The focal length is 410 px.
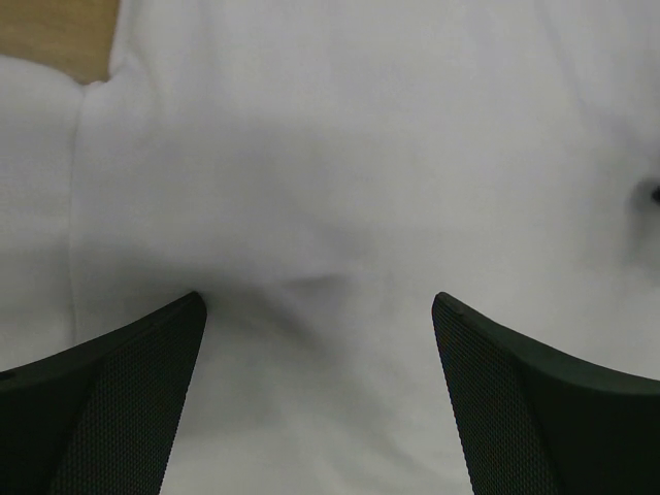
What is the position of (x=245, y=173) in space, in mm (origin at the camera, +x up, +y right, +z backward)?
(29, -32, -151)

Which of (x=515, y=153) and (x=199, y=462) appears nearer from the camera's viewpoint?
(x=199, y=462)

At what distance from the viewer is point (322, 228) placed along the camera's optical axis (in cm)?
16.8

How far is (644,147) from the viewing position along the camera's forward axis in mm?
243

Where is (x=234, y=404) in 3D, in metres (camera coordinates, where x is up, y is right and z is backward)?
(-0.064, -0.041, -0.169)

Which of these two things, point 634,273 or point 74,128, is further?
point 634,273

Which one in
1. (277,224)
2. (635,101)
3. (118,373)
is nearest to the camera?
(118,373)

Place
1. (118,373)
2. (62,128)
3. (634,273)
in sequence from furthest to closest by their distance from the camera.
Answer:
(634,273) > (62,128) > (118,373)

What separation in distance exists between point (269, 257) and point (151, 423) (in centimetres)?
7.4

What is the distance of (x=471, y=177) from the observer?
194 millimetres

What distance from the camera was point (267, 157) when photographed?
153 mm

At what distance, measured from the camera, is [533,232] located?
22.0 centimetres

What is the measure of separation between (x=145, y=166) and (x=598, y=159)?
0.236m

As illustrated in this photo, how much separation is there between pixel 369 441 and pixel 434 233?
0.360 feet

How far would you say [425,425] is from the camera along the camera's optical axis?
0.217 metres

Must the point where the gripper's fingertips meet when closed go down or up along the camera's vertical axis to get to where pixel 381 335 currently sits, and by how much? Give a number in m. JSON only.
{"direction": "down", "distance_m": 0.021}

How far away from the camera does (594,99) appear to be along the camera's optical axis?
0.217 metres

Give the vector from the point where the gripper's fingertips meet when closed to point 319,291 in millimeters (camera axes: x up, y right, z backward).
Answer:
(2, 1, -25)

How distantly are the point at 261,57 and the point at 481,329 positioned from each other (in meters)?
0.118

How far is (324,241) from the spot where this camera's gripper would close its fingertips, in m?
0.031

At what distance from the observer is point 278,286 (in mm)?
166

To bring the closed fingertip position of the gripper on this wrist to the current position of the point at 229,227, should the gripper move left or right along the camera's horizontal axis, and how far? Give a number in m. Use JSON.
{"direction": "left", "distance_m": 0.033}

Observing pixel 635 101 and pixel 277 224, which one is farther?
pixel 635 101

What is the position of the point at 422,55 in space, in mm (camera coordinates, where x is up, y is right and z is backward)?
(84, 38, -170)

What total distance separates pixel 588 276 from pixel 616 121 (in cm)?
9.2

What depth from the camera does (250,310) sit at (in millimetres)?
163

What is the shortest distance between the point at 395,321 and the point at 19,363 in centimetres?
14.8
